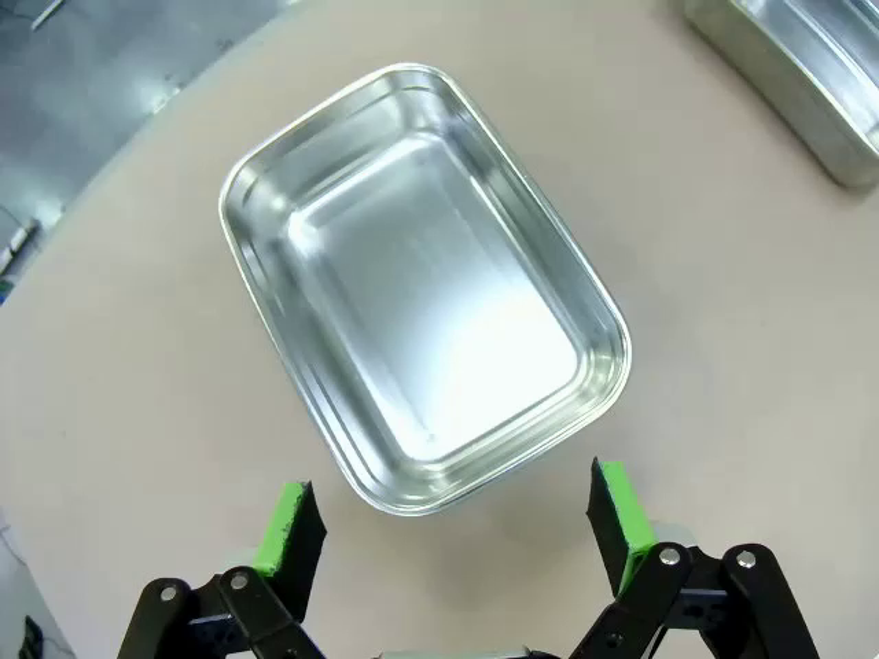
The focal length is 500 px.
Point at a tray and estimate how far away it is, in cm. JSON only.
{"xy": [449, 337], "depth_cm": 25.2}
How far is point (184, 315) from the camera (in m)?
0.28
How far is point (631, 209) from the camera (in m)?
0.25
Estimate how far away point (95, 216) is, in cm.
29.8
